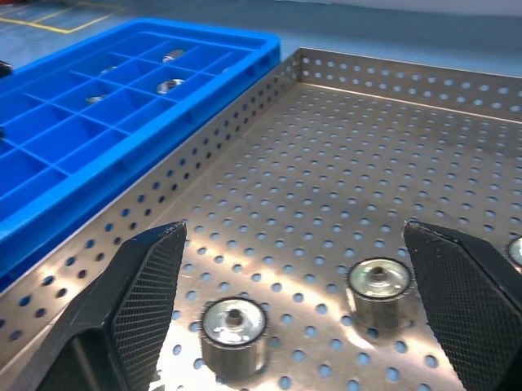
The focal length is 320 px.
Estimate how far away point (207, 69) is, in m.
0.427
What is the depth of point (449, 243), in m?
0.079
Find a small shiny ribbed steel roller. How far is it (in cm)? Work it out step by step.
Position in the image: (234, 322)
Edges: (201, 338), (266, 338)
Apparent span = 266 - 201 = 65 px
True span ≈ 4.2 cm
Depth = focal length × true span / apparent span = 320 × 4.2 / 65 = 20.7 cm
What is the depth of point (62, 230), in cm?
24.2
